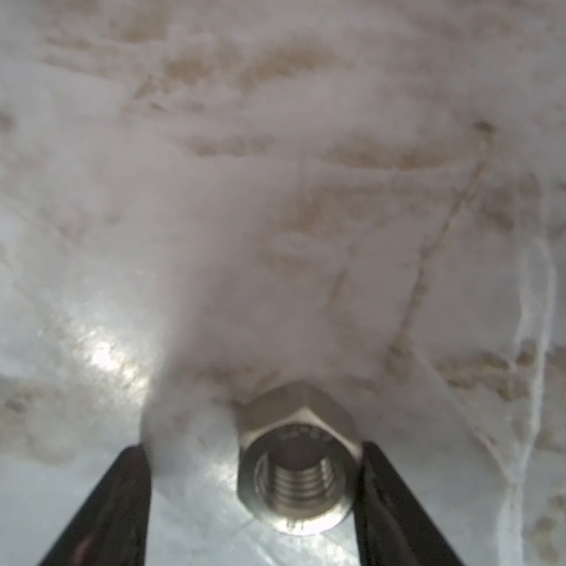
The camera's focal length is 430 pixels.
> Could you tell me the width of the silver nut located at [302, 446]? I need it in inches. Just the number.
1.0
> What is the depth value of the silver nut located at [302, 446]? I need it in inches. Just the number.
3.6
